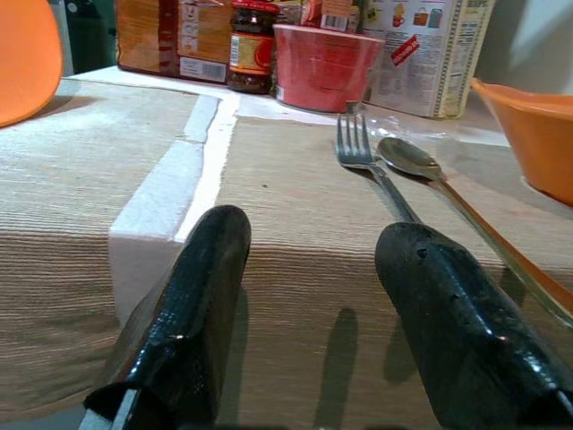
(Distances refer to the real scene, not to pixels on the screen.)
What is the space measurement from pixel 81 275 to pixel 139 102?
0.240 metres

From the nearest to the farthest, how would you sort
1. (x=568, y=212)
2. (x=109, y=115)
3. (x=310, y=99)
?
(x=568, y=212) → (x=109, y=115) → (x=310, y=99)

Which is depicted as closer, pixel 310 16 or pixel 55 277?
pixel 55 277

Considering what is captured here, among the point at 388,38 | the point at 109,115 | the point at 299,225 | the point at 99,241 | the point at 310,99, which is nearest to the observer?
the point at 99,241

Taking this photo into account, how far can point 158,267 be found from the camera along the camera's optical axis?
141mm

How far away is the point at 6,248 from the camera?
0.131 meters

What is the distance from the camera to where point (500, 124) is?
248mm

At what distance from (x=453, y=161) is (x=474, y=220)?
11.6 cm

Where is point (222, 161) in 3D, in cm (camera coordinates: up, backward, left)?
(3.0, -22.0, 3.9)

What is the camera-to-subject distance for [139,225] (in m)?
0.143

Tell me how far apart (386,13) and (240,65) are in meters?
0.204

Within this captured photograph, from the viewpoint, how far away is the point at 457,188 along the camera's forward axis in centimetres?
23.1

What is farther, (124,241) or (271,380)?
(271,380)

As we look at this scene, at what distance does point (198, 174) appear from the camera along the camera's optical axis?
7.74 inches

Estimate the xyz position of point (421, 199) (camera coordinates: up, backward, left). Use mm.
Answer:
(7, -206, -77)

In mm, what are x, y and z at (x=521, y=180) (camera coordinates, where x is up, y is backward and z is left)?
(23, -264, -172)

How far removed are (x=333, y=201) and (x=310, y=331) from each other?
0.065m

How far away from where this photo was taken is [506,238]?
0.174 meters

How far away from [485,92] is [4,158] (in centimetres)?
28.7

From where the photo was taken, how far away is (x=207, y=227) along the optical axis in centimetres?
8.5

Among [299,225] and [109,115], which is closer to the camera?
[299,225]

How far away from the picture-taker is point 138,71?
53.0 centimetres

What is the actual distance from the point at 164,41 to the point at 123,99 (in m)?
0.220
